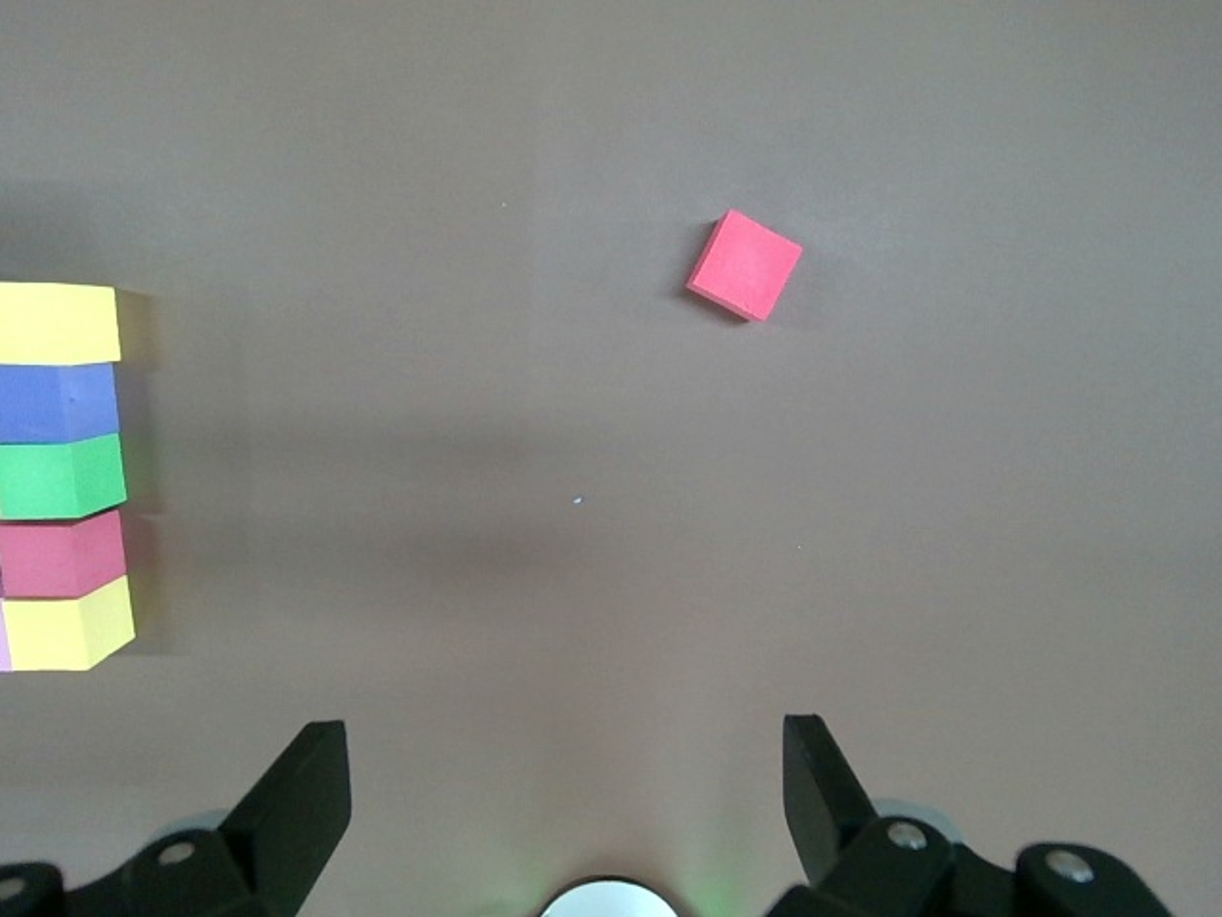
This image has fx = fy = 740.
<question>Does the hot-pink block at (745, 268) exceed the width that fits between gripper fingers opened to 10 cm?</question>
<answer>No</answer>
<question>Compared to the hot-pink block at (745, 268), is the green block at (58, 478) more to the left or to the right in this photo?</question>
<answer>Left</answer>
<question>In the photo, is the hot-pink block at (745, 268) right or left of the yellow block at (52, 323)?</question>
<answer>Right</answer>
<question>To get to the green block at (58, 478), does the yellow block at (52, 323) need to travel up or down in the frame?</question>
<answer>Down</answer>
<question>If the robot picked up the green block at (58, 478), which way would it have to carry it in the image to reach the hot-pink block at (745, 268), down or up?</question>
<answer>Up</answer>
